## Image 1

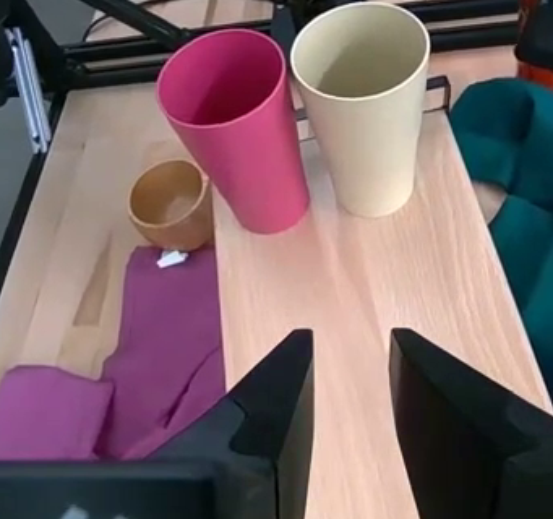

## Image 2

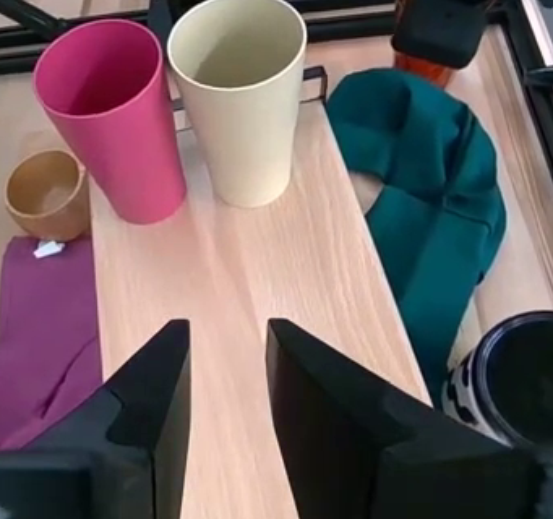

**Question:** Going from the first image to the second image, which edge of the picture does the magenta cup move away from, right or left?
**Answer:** right

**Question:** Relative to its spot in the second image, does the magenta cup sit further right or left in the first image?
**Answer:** right

